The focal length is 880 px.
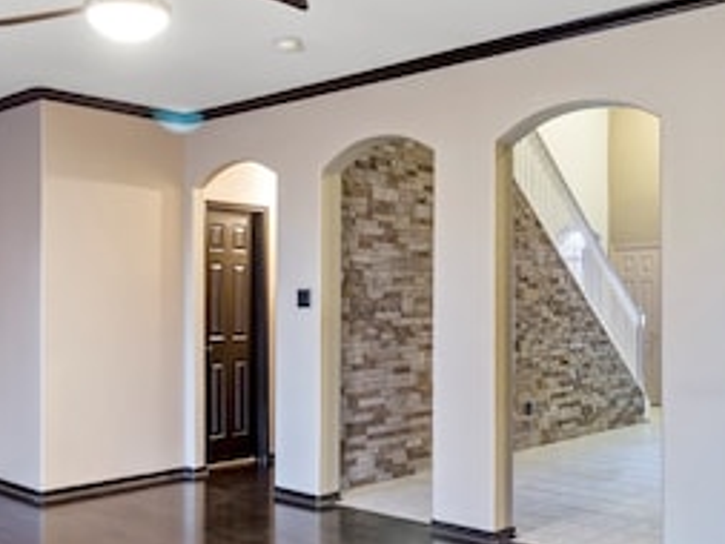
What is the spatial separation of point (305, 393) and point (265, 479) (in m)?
1.10

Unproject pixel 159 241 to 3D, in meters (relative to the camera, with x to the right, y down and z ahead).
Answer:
(-1.54, -0.22, 6.51)

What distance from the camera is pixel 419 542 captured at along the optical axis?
4973 mm

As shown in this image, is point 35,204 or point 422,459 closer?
point 35,204

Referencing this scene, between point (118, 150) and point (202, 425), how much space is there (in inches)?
84.5

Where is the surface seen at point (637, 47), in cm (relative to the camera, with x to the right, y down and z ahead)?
(130, -108, 451)

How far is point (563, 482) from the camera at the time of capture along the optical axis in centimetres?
671

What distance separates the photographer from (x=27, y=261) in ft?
19.1

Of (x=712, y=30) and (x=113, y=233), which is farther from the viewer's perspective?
(x=113, y=233)

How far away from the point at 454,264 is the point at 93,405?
272 cm

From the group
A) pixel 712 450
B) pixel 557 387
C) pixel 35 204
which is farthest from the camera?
pixel 557 387

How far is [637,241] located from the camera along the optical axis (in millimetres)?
12464

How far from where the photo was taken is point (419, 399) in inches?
277

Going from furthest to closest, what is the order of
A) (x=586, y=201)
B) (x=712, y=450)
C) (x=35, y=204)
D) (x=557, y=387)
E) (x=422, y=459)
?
(x=586, y=201) → (x=557, y=387) → (x=422, y=459) → (x=35, y=204) → (x=712, y=450)

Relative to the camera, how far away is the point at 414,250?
23.1ft

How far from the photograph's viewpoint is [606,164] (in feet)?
41.8

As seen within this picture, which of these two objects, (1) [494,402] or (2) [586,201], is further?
(2) [586,201]

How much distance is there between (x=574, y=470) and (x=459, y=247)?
2898 millimetres

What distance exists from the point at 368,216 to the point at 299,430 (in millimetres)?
1690

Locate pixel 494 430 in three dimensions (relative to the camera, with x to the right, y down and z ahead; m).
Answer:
(0.71, 0.89, 4.98)

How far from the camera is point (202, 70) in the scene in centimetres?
540

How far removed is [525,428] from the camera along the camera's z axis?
818cm

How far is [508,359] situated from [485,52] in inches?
67.2
